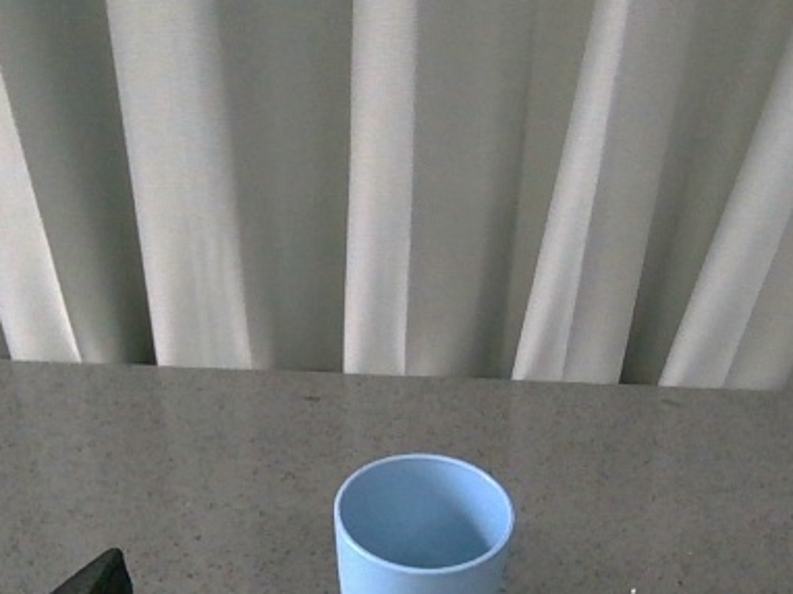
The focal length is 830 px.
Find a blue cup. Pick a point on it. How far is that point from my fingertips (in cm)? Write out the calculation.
Where the fingertips would meet: pixel (464, 581), depth ≈ 10.2 cm
Blue cup: pixel (422, 520), depth ≈ 40.9 cm
Forward = object depth − fingertip depth = 40.9 − 10.2 = 30.7 cm
Right of the fingertips ≈ 0.6 cm
Down from the fingertips ≈ 3.4 cm
Distance = √(forward² + right² + down²) = √(30.7² + 0.6² + 3.4²) = 30.9 cm
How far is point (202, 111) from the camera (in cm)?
55.0
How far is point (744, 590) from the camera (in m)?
0.471
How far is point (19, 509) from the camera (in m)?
0.518
